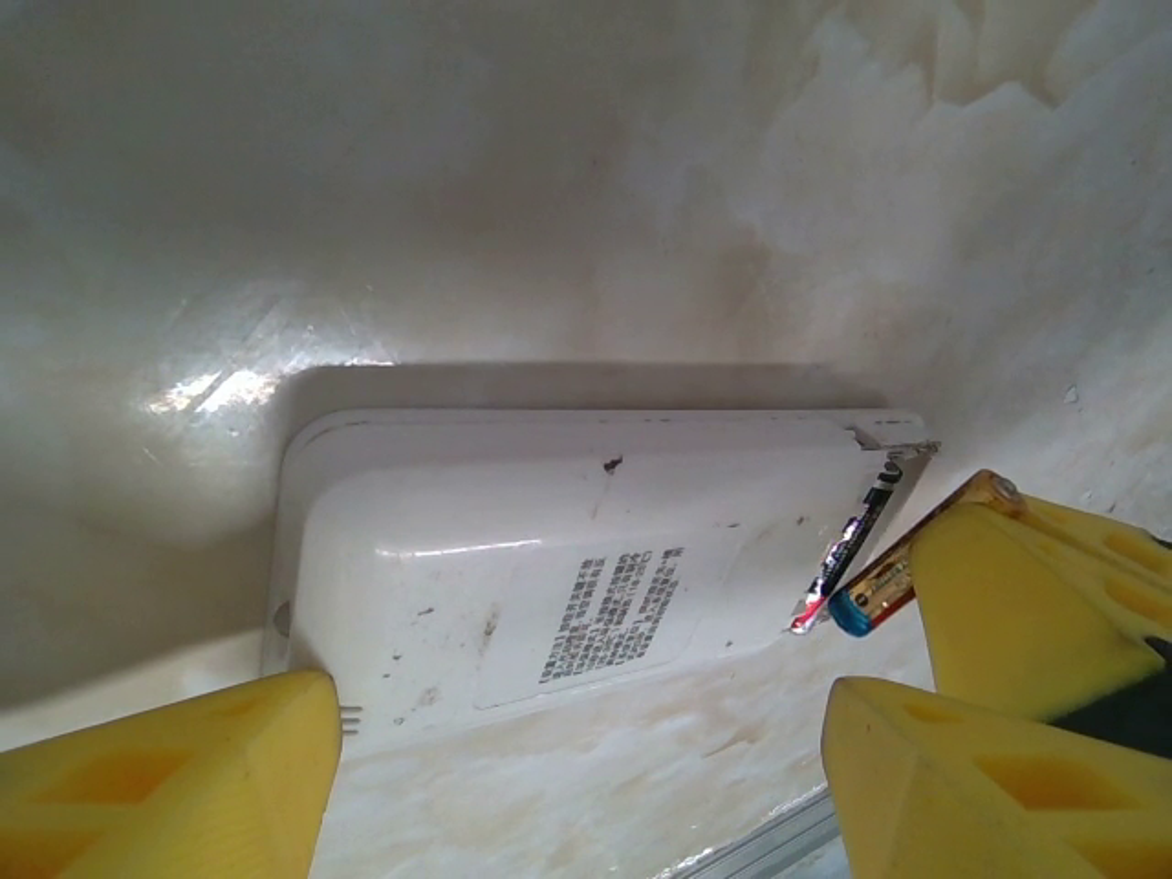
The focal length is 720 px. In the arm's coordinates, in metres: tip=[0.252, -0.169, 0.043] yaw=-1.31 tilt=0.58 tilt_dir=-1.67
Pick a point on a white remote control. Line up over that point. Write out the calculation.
White remote control: at (550, 550)
Going straight down, the gripper lands at: (532, 639)
Gap right in the image ≈ 0.003 m
Gap up in the image ≈ 0.016 m
Image right, in the arm's axes = (cos(yaw), sin(yaw)) = (cos(-1.31), sin(-1.31)) = (0.258, -0.966)
Image up, in the arm's axes = (-sin(yaw), cos(yaw)) = (0.966, 0.258)
Move = gap right · image right + gap up · image up = 0.003 · (0.258, -0.966) + 0.016 · (0.966, 0.258) = (0.016, 0.001) m
New position = tip + move = (0.252, -0.169) + (0.016, 0.001) = (0.268, -0.168) m
Distance to move = √(0.016² + 0.001²) = 0.016 m
Lined up before moving (within 0.02 m)? 0.016 < 0.02, so yes
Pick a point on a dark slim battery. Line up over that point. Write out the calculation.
Dark slim battery: at (846, 546)
Going straight down, the gripper lands at: (532, 639)
Gap right in the image ≈ 0.067 m
Gap up in the image ≈ -0.016 m, after correcting for the viewing angle (in raw pixels, the point is above the landing spot)
Image right, in the arm's axes = (cos(yaw), sin(yaw)) = (cos(-1.31), sin(-1.31)) = (0.258, -0.966)
Image up, in the arm's axes = (-sin(yaw), cos(yaw)) = (0.966, 0.258)
Move = gap right · image right + gap up · image up = 0.067 · (0.258, -0.966) + (-0.016) · (0.966, 0.258) = (0.002, -0.069) m
New position = tip + move = (0.252, -0.169) + (0.002, -0.069) = (0.254, -0.238) m
Distance to move = √(0.002² + (-0.069)²) = 0.069 m
Lined up before moving (within 0.02 m)? 0.069 ≥ 0.02, so no
